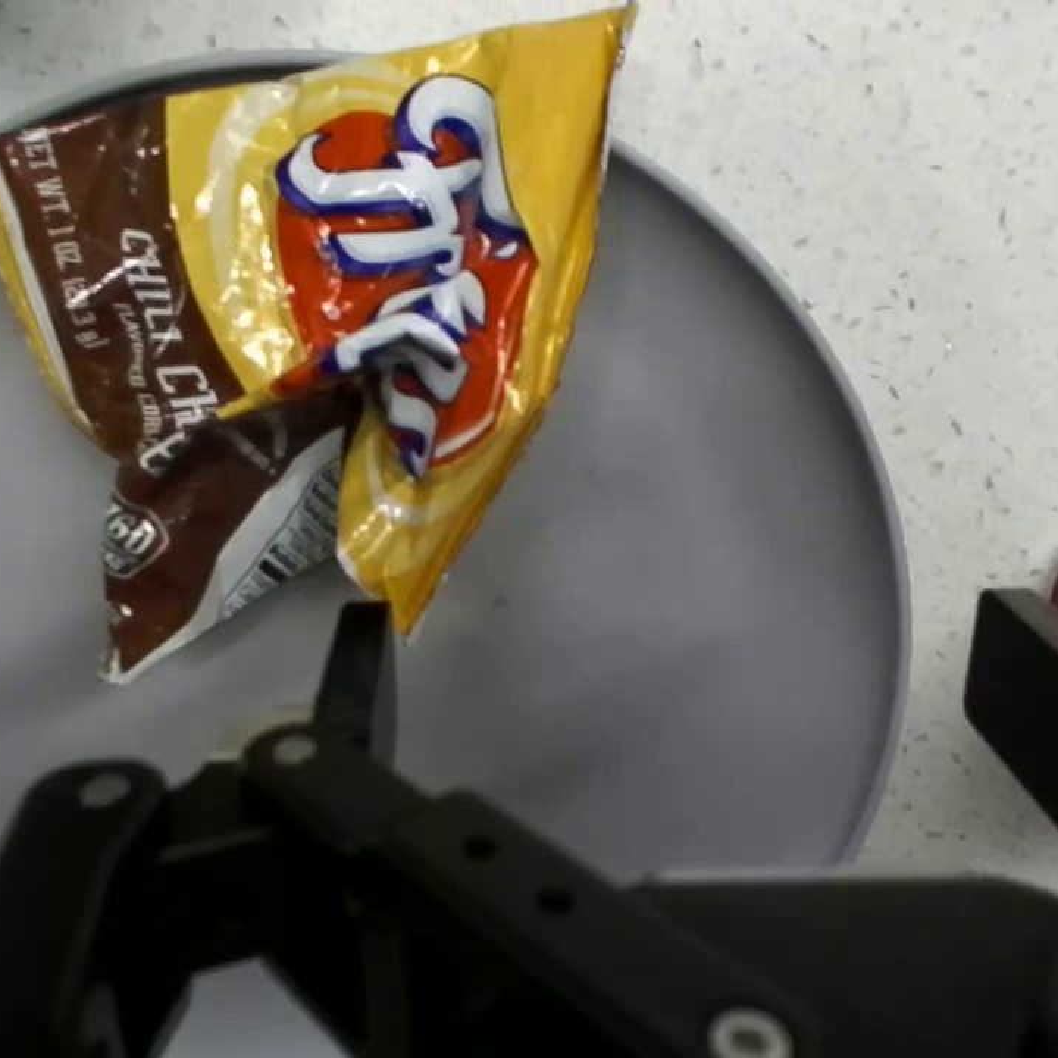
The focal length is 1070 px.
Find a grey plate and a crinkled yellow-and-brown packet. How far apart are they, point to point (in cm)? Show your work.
Grey plate: at (657, 651), depth ≈ 25.5 cm
Crinkled yellow-and-brown packet: at (299, 244), depth ≈ 20.6 cm
Gap across the image ≈ 11.4 cm
Depth gap = 25.5 − 20.6 = 4.9 cm
Total distance = √(gap across the image² + depth gap²) = √(11.4² + 4.9²) = 12.4 cm
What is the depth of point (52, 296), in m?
0.218
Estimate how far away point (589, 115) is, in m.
0.189
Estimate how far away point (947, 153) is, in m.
0.228
